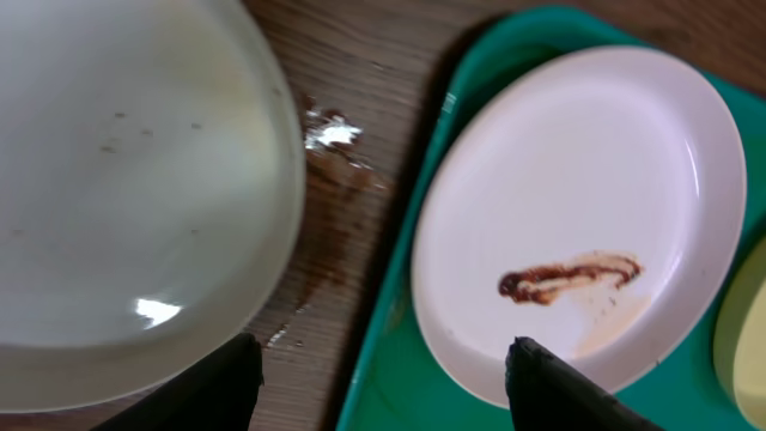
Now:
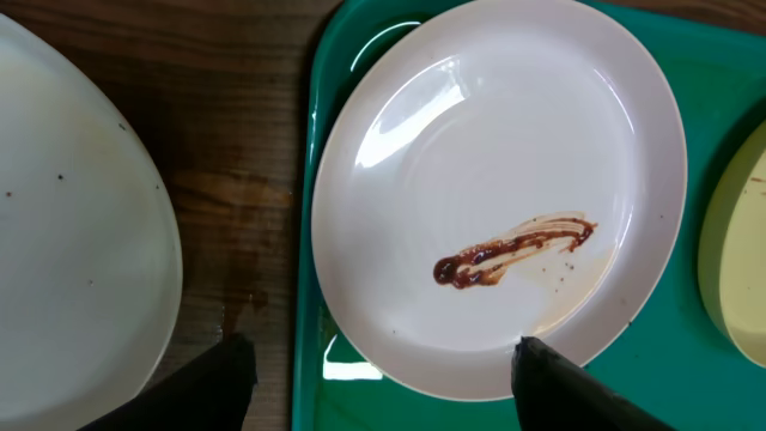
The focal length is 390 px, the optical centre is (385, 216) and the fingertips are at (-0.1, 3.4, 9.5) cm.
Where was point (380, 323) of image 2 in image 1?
[443, 321]
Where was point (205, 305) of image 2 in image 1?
[288, 274]
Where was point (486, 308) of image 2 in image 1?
[535, 324]
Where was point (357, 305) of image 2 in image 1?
[430, 301]
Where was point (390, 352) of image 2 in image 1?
[451, 349]
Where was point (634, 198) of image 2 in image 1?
[683, 251]
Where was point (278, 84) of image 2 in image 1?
[408, 82]
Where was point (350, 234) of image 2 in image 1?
[439, 234]
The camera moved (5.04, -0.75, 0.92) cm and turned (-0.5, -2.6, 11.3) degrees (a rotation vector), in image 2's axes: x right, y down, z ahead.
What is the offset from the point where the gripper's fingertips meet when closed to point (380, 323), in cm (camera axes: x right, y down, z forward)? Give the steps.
In image 1: (443, 321)
Lens distortion: small
Corrected for the turn = (443, 321) rotated by (0.5, 2.6, -11.3) degrees = (480, 303)
Disparity in x = 480 - 380 = 100 px
Pixels from centre = 480 - 385 = 95 px
Depth = (focal length · move right - pixels from centre · move ahead) / disparity = (390 · 5.04 - 95 · 0.92) / 100 = (1965.6 - 87.4) / 100 = 1878.2 / 100 = 18.8 cm
Right of the camera = (x - centre x) · depth / focal length = (380 - 385) · 18.8 / 390 = -0.2 cm
Down from the camera = (y - centre y) · depth / focal length = (323 - 216) · 18.8 / 390 = 5.2 cm
From the fingertips = (right, down, depth) - fingertips = (-0.2, 5.2, 18.8) - (-0.1, 3.4, 9.5) = (-0.1, 1.8, 9.3) cm
Would the fingertips close on that exact spot? no
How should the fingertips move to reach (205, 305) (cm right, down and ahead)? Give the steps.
In image 1: (288, 274)
Lens distortion: small
Corrected for the turn = (288, 274) rotated by (0.5, 2.6, -11.3) degrees = (319, 286)
Disparity in x = 319 - 205 = 114 px
Pixels from centre = 319 - 385 = -66 px
Depth = (focal length · move right - pixels from centre · move ahead) / disparity = (390 · 5.04 - (-66) · 0.92) / 114 = (1965.6 - (-60.72)) / 114 = 2026.32 / 114 = 17.8 cm
Right of the camera = (x - centre x) · depth / focal length = (205 - 385) · 17.8 / 390 = -8.2 cm
Down from the camera = (y - centre y) · depth / focal length = (305 - 216) · 17.8 / 390 = 4.1 cm
From the fingertips = (right, down, depth) - fingertips = (-8.2, 4.1, 17.8) - (-0.1, 3.4, 9.5) = (-8.1, 0.7, 8.3) cm
Would the fingertips close on that exact spot? no
